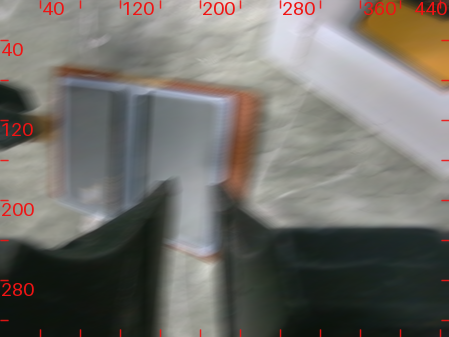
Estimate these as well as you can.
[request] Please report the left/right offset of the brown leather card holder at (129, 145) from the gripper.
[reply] Left by 0.045 meters.
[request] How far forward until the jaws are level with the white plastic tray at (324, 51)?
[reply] 0.012 meters.
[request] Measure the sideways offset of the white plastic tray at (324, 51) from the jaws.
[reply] Right by 0.045 meters.
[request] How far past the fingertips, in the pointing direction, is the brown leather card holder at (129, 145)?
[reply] 0.045 meters.
